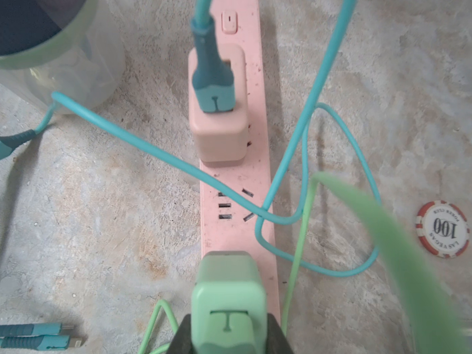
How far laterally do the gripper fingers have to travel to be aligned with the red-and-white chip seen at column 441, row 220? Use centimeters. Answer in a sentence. The TCP must translate sideways to align with the red-and-white chip seen at column 441, row 220, by 16.9 cm to the right.
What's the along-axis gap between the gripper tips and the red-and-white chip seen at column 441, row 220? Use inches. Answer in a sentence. Measured along the approach axis, the fingertips are short of the red-and-white chip seen at column 441, row 220 by 3.6 in.
